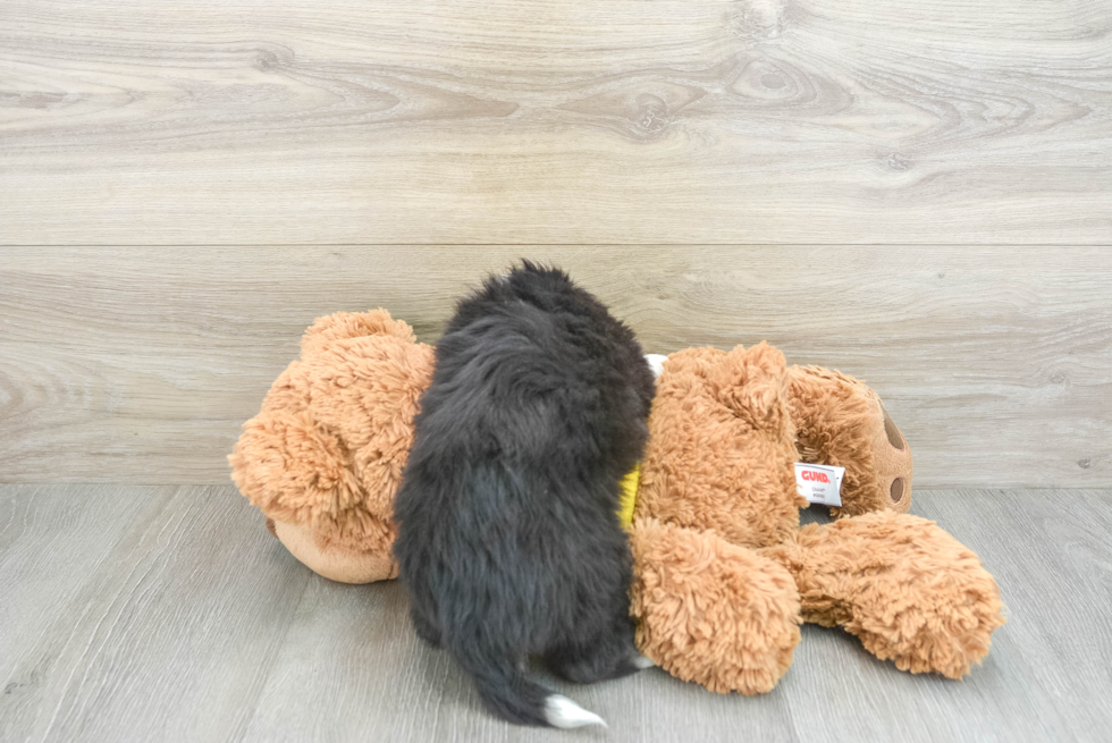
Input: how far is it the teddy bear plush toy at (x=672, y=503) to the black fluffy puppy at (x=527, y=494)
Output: About 0.114 meters.
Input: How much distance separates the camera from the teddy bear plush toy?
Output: About 0.569 meters.
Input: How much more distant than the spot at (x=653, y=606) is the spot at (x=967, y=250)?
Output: About 0.146 meters.
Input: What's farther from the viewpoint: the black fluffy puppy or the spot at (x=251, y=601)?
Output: The spot at (x=251, y=601).
